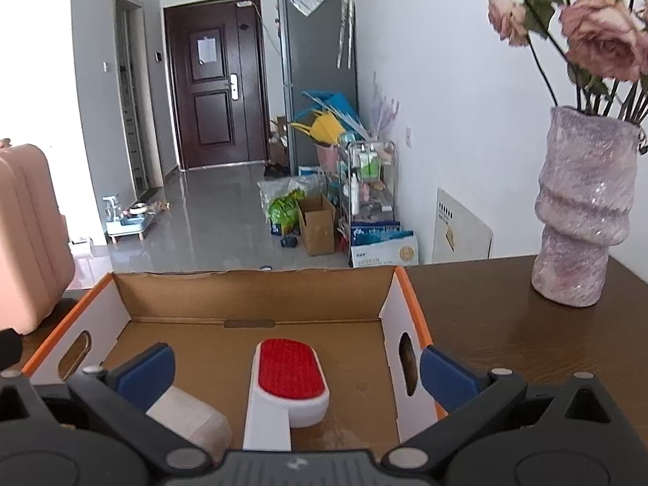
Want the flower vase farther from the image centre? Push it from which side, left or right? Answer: left
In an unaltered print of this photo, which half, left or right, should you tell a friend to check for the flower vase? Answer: right
